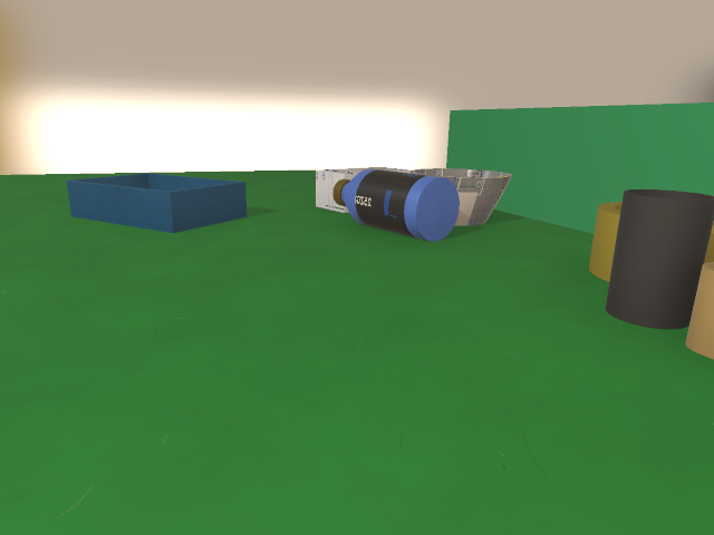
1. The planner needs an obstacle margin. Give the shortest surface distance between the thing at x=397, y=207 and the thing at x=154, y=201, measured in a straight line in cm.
9.7
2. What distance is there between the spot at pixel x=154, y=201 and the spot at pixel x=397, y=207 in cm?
23.2
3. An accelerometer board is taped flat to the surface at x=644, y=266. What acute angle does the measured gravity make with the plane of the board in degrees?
0
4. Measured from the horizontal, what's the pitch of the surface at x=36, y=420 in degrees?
0
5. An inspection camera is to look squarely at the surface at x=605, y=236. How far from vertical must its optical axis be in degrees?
90
